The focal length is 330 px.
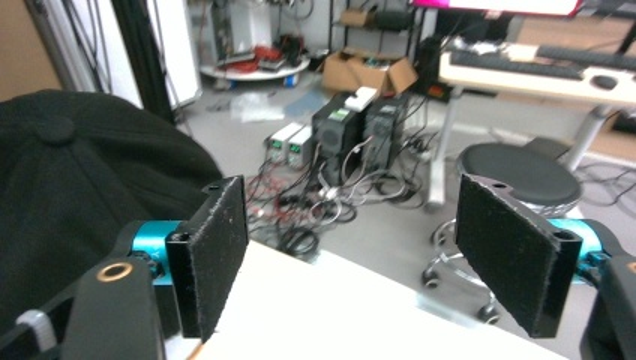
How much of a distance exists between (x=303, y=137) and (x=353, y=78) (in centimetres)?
88.8

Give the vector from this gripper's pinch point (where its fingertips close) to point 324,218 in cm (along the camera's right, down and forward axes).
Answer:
(2.1, 16.1, 130.6)

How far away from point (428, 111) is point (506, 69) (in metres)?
1.24

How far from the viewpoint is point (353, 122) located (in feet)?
4.87

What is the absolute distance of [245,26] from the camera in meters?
2.61

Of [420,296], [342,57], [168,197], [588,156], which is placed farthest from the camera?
[342,57]

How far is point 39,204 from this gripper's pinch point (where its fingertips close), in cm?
17.9

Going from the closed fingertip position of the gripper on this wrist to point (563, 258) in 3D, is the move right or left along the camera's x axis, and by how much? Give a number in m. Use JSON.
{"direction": "right", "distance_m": 0.043}

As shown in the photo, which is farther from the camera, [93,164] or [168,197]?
[168,197]

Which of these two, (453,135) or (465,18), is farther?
(453,135)

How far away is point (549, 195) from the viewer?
2.669 ft

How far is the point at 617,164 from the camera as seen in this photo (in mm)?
1852

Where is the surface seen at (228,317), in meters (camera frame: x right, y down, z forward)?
(-0.100, 0.154, 0.364)

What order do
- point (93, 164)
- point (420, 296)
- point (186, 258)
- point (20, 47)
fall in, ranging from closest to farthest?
point (186, 258)
point (93, 164)
point (420, 296)
point (20, 47)

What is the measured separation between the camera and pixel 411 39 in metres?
2.54

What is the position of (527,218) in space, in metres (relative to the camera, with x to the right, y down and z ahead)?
(0.050, 0.009, 0.077)

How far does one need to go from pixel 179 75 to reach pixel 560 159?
2.11m

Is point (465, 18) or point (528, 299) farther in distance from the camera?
point (465, 18)

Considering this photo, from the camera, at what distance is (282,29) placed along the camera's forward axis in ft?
10.14

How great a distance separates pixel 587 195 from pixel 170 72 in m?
2.32

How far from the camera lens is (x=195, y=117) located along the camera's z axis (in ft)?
7.31

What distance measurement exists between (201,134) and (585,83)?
1880 millimetres

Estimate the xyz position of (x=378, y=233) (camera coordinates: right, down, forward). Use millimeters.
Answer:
(255, 225, 1366)

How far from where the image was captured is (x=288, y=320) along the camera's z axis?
0.36 m

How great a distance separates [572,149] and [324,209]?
114.2 cm

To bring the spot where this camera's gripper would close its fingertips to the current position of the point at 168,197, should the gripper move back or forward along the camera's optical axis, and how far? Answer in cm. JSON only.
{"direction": "forward", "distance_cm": 12.0}

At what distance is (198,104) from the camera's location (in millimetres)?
2410
